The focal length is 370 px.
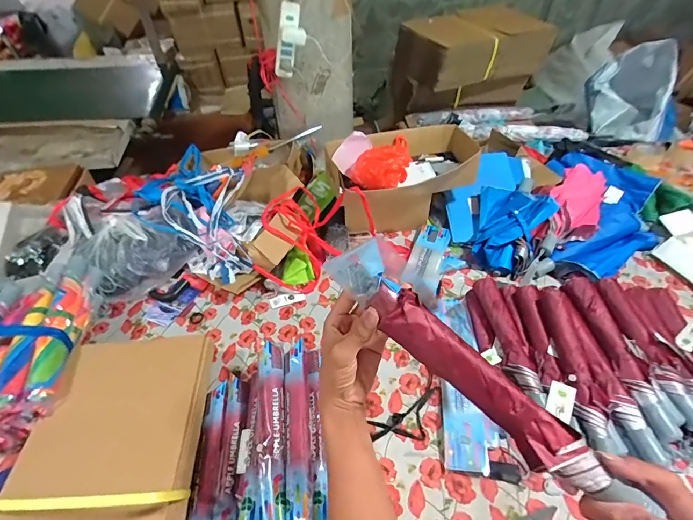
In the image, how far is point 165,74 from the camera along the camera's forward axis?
185.3 cm

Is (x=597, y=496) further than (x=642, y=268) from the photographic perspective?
No

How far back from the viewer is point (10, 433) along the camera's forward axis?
0.683m

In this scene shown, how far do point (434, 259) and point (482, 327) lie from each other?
0.243 meters

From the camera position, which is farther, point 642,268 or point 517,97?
point 517,97

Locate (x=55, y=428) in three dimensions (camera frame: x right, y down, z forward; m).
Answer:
(-0.528, 0.306, 0.672)

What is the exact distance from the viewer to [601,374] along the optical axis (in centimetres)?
70.1

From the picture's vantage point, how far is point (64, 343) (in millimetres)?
760

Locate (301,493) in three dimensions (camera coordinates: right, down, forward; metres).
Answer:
(-0.069, 0.356, 0.565)

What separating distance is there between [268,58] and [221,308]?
0.816 meters

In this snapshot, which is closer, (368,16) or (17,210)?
(17,210)

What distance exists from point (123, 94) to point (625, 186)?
86.25 inches

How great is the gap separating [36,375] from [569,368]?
39.51 inches

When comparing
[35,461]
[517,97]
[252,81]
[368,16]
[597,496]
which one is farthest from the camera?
[368,16]

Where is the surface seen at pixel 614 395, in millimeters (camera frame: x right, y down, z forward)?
(490, 247, 675)

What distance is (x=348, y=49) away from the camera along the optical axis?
1161 millimetres

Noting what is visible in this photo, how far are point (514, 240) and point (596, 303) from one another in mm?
247

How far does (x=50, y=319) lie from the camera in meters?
0.757

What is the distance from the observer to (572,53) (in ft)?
5.878

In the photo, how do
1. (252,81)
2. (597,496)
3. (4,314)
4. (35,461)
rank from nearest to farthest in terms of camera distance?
1. (597,496)
2. (35,461)
3. (4,314)
4. (252,81)

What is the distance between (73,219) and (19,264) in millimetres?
168

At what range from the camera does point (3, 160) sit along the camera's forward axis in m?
1.336

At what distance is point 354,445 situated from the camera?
15.97 inches
